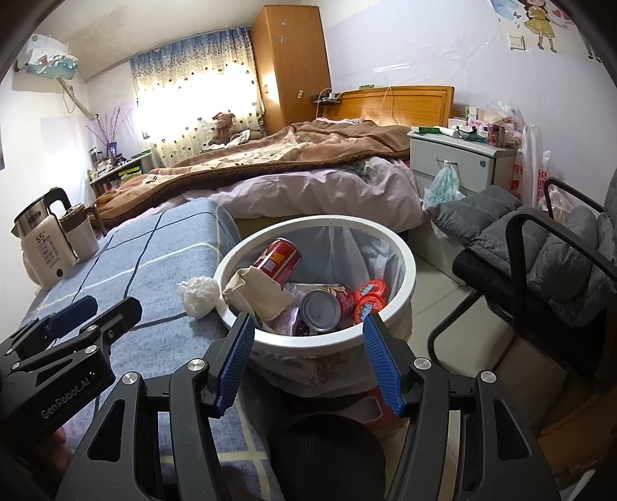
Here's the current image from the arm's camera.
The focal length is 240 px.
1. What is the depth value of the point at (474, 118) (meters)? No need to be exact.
Approximately 0.80 m.
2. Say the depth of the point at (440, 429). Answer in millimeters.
Depth: 44 mm.
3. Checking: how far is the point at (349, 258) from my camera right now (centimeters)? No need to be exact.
The depth is 37 cm.
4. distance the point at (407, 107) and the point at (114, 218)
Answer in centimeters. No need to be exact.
approx 159 cm
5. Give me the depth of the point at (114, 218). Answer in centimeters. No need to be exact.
The camera is 65 cm from the point at (114, 218).
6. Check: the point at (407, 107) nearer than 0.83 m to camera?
no
